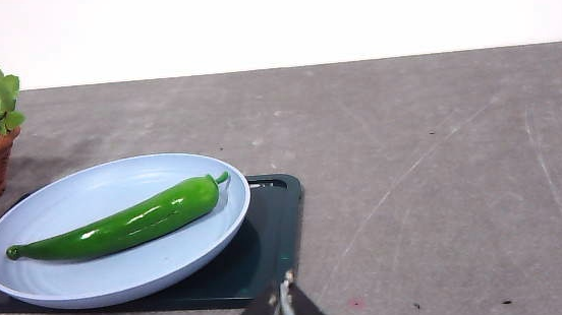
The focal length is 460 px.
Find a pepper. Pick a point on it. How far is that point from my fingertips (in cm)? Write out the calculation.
Where the fingertips would meet: at (280, 294), depth ≈ 13.4 cm
Pepper: at (192, 197), depth ≈ 36.2 cm
Forward = object depth - fingertip depth = 36.2 - 13.4 = 22.8 cm
Right of the fingertips ≈ -6.9 cm
Down from the fingertips ≈ -3.2 cm
Total distance = √(forward² + right² + down²) = √(22.8² + (-6.9)² + (-3.2)²) = 24.0 cm
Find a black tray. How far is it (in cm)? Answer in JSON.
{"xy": [258, 257], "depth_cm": 33.5}
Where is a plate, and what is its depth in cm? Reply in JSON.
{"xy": [104, 189], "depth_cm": 41.6}
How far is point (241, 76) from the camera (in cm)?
71.9
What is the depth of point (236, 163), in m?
0.473
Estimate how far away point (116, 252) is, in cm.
35.2
